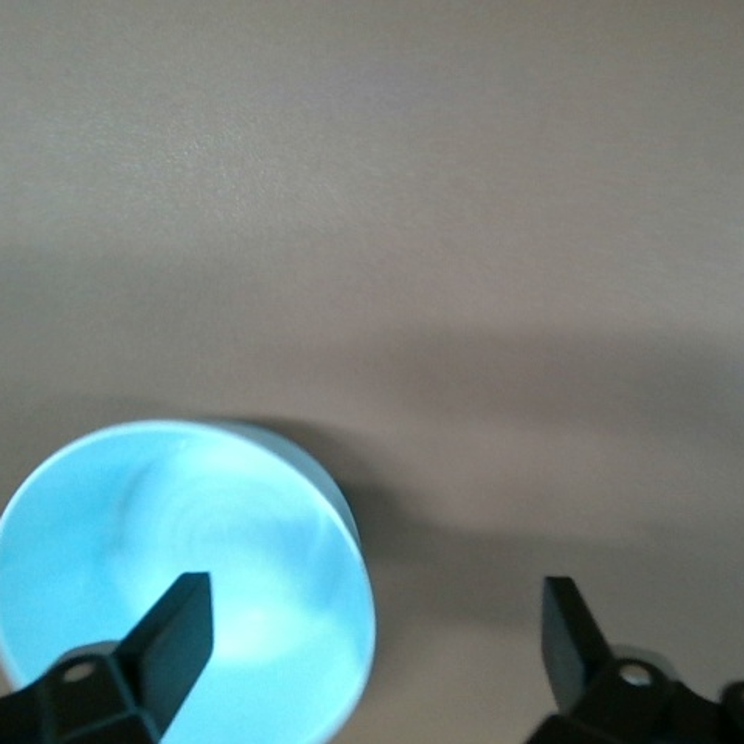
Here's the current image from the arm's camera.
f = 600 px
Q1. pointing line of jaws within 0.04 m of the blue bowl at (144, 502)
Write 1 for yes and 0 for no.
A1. 0

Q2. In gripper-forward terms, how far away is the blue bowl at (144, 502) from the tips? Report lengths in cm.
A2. 5.0 cm

